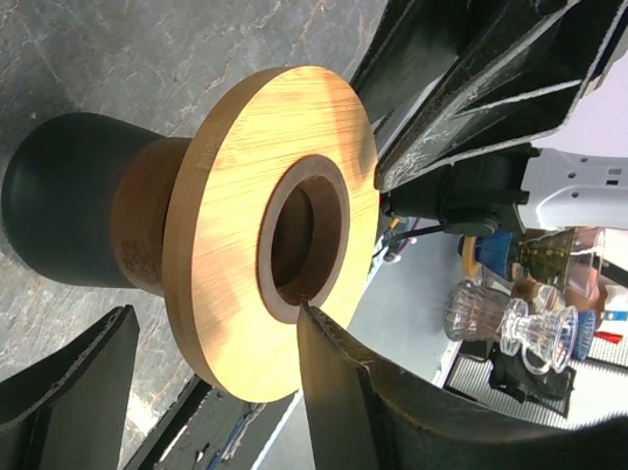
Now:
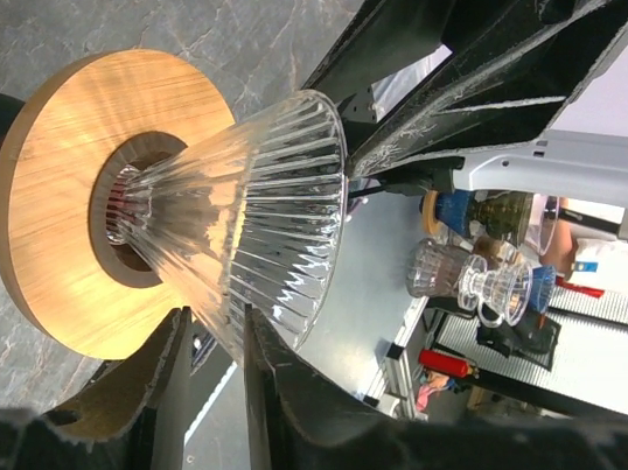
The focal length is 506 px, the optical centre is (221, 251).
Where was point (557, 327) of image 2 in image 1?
[572, 372]
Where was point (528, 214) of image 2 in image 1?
[574, 257]
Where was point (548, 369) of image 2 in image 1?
[564, 416]
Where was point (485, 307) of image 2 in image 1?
[529, 353]
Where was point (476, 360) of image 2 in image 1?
[489, 405]
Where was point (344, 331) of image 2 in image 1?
hidden
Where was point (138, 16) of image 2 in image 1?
[223, 48]
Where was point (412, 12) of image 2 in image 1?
moved
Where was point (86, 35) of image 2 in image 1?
[177, 65]
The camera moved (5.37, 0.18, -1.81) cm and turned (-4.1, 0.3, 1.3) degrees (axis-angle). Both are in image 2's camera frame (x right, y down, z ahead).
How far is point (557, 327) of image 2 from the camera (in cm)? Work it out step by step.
Same point in image 1: (572, 372)
Lens distortion: small
With the camera's turn undone = (572, 372) rotated by (4.1, -0.3, -1.3) degrees = (566, 326)
Parallax in x = 566 - 557 = 9 px, too small to triangulate
Depth ≈ 362.8 cm
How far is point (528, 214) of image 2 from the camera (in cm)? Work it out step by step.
Same point in image 1: (574, 257)
Lens distortion: small
With the camera's turn undone = (574, 257) rotated by (4.1, -0.3, -1.3) degrees = (571, 213)
Parallax in x = 571 - 528 = 43 px
Pixels from centre = 571 - 221 = 350 px
Depth = (focal length * move right - pixels from centre * move ahead) / parallax = (506 * 5.37 - 350 * (-1.81)) / 43 = (2717.22 - (-633.5)) / 43 = 3350.72 / 43 = 77.9 cm
